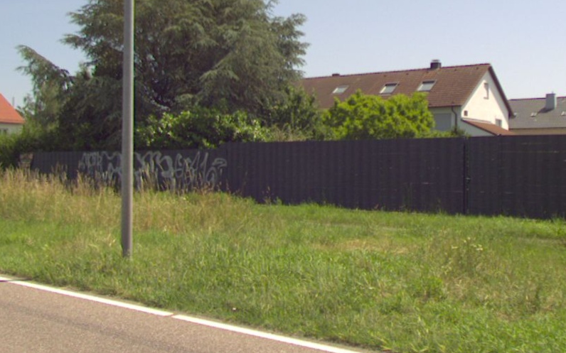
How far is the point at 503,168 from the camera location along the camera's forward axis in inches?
702

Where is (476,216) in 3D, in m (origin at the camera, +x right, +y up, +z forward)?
(4.96, -0.97, 18.28)

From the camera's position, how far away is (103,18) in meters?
30.5

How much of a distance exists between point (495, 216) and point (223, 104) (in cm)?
1157

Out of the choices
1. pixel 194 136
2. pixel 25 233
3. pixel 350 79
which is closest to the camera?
pixel 25 233

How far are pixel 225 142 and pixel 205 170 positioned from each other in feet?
5.58

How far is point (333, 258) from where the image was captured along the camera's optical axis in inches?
374

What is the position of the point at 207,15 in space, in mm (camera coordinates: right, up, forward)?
(-3117, 6493, 29094)

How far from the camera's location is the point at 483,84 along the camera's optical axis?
181 feet

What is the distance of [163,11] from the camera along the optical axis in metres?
27.8

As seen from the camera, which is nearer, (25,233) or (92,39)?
(25,233)

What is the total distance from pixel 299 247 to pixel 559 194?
9514 mm

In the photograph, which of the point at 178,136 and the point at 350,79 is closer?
the point at 178,136

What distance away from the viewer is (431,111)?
5308 centimetres

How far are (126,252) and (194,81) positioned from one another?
1927 centimetres

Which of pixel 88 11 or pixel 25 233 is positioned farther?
pixel 88 11

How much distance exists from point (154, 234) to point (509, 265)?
6.01m

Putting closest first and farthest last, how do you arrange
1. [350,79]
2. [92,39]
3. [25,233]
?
1. [25,233]
2. [92,39]
3. [350,79]

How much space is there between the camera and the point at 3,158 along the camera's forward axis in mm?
34103

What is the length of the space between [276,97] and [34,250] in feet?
64.6

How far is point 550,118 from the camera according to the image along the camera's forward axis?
7708 cm

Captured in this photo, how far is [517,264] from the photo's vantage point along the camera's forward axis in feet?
29.6

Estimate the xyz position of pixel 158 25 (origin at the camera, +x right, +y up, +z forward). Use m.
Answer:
(-4.92, 5.84, 27.92)
